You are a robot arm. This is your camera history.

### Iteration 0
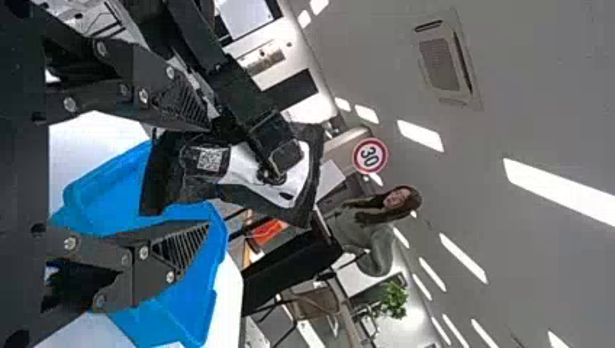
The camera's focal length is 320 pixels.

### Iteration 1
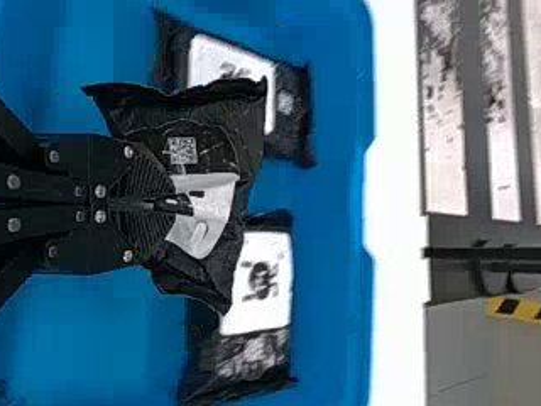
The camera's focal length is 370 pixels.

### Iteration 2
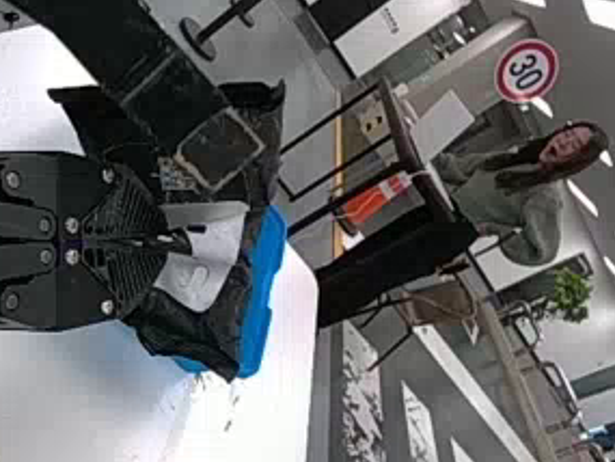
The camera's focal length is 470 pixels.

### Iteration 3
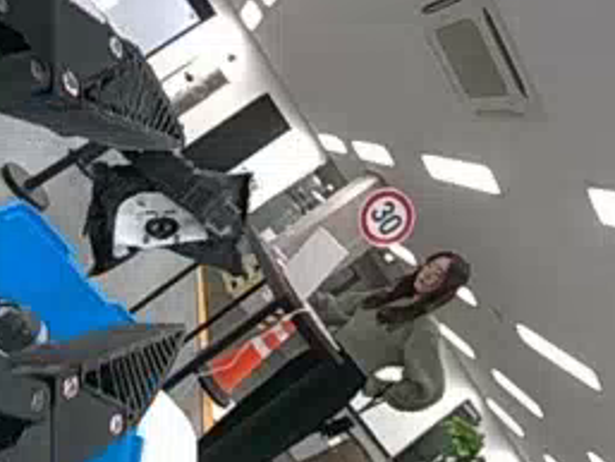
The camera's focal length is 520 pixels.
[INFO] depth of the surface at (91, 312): 58.2 centimeters.
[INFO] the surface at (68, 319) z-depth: 57.7 centimeters.
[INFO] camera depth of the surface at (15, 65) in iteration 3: 12.0 centimeters.
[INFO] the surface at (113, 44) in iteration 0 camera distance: 11.8 centimeters.
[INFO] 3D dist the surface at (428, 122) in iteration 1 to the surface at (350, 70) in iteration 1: 172.2 centimeters.
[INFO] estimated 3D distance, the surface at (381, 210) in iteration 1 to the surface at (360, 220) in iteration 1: 13.1 centimeters.
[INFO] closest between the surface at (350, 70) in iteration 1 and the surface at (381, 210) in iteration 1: The surface at (350, 70) in iteration 1.
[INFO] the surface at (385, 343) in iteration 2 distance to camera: 331.4 centimeters.
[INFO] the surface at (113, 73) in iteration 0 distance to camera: 11.8 centimeters.
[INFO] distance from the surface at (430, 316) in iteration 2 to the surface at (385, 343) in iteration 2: 88.0 centimeters.
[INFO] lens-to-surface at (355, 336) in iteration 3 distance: 238.9 centimeters.
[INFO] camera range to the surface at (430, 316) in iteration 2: 251.3 centimeters.
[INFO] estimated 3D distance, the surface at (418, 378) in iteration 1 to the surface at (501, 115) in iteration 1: 248.9 centimeters.
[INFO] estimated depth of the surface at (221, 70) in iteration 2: 330.6 centimeters.
